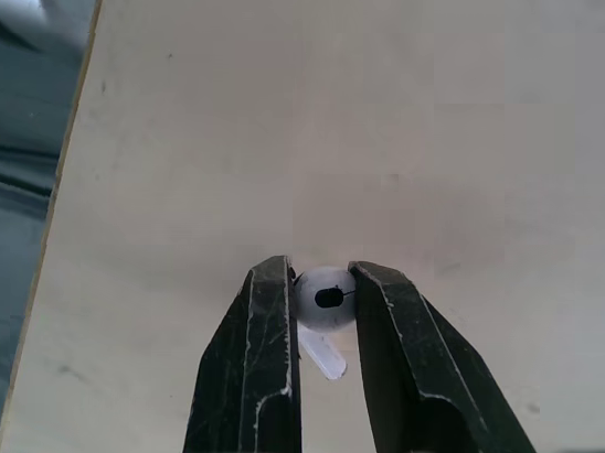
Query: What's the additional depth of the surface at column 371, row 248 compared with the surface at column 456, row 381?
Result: around 43 mm
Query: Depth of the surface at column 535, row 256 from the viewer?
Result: around 105 mm
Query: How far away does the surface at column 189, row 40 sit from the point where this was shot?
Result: around 97 mm
